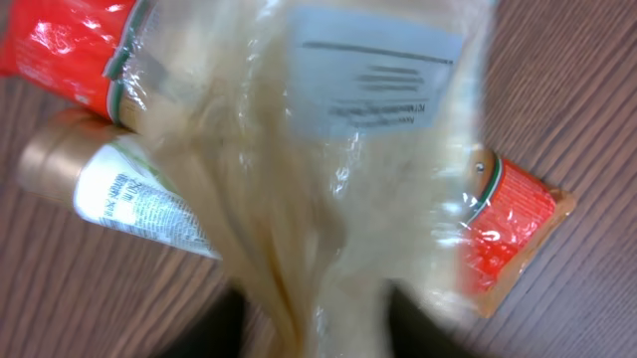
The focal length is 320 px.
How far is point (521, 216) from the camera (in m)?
0.180
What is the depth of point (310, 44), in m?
0.157
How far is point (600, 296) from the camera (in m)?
0.228
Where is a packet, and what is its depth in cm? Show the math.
Position in the image: (521, 208)
Edges: (466, 285), (528, 173)
Span in pixels = sqrt((528 - 466)**2 + (285 - 173)**2) = 128 px
True span ~ 7.6 cm
Distance from the camera = focal length * true span / span in pixels = 320 * 7.6 / 128 = 19.0 cm
